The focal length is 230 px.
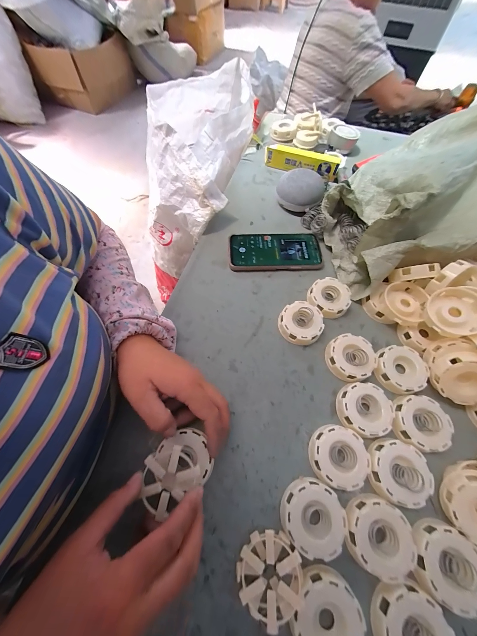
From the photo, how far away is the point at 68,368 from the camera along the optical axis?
0.204 metres

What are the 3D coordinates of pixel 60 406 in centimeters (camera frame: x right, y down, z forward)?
(-15.5, 7.7, 20.2)

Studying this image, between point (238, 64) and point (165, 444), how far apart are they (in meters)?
0.815

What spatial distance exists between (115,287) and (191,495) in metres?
0.254

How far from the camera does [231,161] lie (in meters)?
0.578

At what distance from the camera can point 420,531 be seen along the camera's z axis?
0.245 metres

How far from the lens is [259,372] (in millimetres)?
330

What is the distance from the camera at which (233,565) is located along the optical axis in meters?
0.238

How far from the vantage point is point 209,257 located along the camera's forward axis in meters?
0.420

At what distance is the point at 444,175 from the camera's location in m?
0.350

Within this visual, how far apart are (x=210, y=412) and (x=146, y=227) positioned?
4.608 feet

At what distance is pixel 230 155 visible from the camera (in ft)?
1.893

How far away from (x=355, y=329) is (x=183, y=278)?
295 mm

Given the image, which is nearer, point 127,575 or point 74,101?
point 127,575

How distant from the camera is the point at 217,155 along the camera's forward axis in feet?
1.778

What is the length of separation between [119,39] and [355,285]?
2.801 meters

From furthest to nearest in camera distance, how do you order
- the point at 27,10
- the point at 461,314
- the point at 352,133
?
the point at 27,10 > the point at 352,133 > the point at 461,314

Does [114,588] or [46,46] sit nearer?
[114,588]

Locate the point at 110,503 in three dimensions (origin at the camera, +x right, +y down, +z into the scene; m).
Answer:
(-0.113, 0.164, 0.204)

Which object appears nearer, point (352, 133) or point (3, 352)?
point (3, 352)

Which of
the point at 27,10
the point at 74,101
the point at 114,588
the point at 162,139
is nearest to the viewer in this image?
the point at 114,588

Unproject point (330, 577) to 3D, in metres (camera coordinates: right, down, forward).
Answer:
(0.089, 0.253, 0.225)

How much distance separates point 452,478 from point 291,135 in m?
0.713
